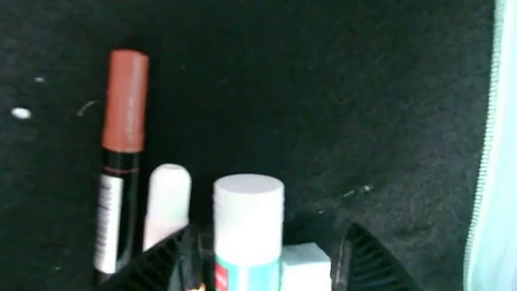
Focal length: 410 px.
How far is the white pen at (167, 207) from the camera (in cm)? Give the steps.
Physical size ≈ 1.3 cm
Endpoints: (147, 206), (189, 209)
Size in pixels = √((189 − 147)² + (209 − 206)²) = 42 px
Depth = focal length × physical size / size in pixels = 410 × 1.3 / 42 = 12.7 cm
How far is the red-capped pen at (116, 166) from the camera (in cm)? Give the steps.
Physical size ≈ 1.1 cm
Endpoints: (102, 165), (139, 168)
Size in pixels = √((139 − 102)² + (168 − 165)²) = 37 px
Depth = focal length × physical size / size in pixels = 410 × 1.1 / 37 = 12.2 cm
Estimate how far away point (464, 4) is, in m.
0.14
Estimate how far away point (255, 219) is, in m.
0.12
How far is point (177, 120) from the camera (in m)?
0.13
